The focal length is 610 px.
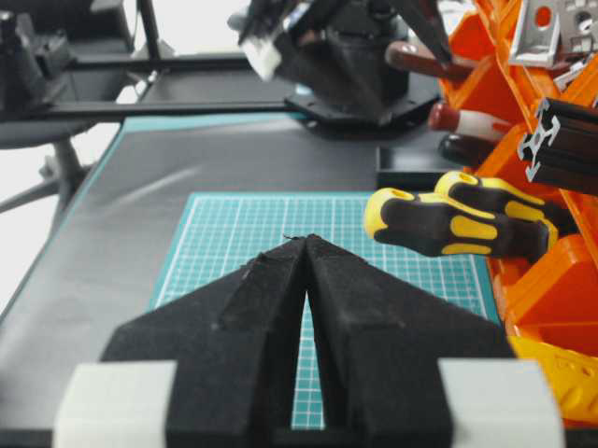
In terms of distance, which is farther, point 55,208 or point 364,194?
point 55,208

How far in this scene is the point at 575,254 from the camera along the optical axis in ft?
0.82

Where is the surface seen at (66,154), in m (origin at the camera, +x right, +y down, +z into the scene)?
(-0.616, -0.210, 1.632)

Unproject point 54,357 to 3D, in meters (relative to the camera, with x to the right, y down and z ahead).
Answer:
(-0.186, 0.097, 0.467)

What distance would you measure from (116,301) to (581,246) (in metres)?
0.38

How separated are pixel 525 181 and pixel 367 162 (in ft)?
1.09

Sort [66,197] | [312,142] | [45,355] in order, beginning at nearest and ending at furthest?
[45,355]
[312,142]
[66,197]

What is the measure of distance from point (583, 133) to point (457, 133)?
0.721ft

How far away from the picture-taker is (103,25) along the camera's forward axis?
4.794 ft

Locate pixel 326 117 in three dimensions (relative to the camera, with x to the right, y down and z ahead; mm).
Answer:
(35, -133, 698)

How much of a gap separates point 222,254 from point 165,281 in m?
0.06

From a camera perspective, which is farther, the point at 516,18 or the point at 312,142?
the point at 312,142

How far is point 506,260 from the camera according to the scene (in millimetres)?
304

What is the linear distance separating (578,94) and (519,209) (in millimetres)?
105

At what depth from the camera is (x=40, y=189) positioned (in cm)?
167.7

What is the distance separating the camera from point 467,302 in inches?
19.33

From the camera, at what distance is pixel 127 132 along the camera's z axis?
2.365ft

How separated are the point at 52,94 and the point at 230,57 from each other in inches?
9.56

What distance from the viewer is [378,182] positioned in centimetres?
60.6

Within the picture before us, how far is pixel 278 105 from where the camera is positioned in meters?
0.74

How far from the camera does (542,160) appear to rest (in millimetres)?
174

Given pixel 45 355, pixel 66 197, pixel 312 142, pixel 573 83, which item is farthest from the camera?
pixel 66 197

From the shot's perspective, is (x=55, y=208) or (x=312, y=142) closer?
(x=312, y=142)
